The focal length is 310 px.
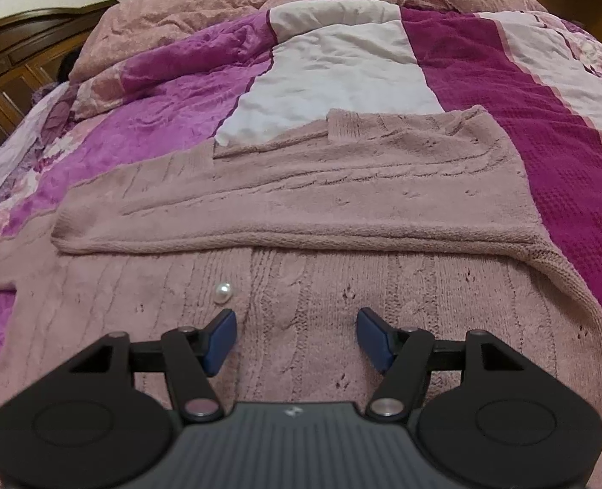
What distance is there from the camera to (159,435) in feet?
0.148

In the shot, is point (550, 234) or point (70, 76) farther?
point (70, 76)

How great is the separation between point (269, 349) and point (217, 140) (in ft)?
0.932

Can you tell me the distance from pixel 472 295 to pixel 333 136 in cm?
20.4

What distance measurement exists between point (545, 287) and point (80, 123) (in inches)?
38.14

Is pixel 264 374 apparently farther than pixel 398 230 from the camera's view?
No

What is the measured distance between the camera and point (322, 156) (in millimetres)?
269

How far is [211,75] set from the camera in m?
0.585

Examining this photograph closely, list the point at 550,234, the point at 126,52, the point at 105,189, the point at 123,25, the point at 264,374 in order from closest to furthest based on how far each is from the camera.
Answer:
the point at 264,374 < the point at 550,234 < the point at 105,189 < the point at 126,52 < the point at 123,25

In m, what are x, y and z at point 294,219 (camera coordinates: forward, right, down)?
(0.211, -0.004, -0.017)

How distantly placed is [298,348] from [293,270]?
5.0cm

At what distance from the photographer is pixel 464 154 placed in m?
0.236

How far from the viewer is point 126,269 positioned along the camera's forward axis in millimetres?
227

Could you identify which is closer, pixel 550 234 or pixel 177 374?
pixel 177 374

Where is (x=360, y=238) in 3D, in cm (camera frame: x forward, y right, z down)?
(18.8, 3.6, -0.3)

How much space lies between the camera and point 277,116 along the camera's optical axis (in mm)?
371

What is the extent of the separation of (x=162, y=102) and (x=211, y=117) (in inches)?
8.54

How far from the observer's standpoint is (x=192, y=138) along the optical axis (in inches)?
15.23

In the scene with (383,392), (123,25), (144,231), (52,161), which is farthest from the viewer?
(123,25)

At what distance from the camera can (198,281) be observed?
198mm

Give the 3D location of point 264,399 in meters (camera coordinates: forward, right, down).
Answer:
(0.141, -0.017, 0.076)

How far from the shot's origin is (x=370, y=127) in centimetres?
29.7

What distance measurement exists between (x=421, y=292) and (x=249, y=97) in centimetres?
39.3
